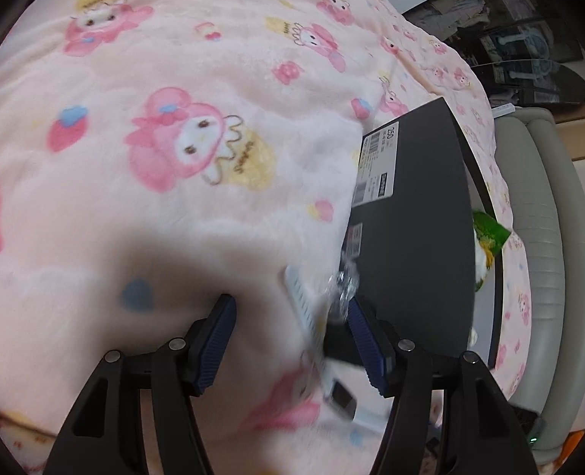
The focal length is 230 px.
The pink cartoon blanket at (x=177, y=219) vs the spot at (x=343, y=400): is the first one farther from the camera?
no
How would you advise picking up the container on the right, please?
Grip it gently by its sides and keep it level so that nothing inside spills out.
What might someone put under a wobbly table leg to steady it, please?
A folded piece of cardboard
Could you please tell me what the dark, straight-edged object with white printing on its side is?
A black box
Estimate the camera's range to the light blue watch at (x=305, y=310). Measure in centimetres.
~14.2 centimeters
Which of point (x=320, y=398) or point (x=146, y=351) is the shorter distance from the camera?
point (x=146, y=351)
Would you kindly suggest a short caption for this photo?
Gripper above a cartoon-print fabric
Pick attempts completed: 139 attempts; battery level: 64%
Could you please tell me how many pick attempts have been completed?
139 pick attempts have been completed.
